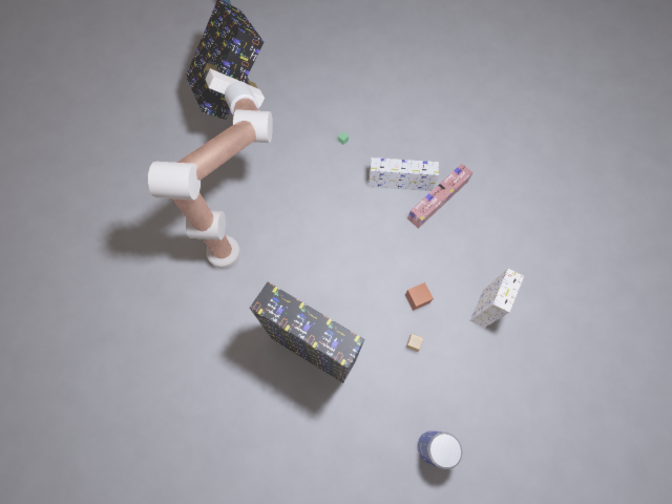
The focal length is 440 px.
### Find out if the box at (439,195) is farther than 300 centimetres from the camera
nope

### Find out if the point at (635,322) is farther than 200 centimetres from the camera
nope

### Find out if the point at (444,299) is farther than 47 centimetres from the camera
yep

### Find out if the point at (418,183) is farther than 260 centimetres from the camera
nope

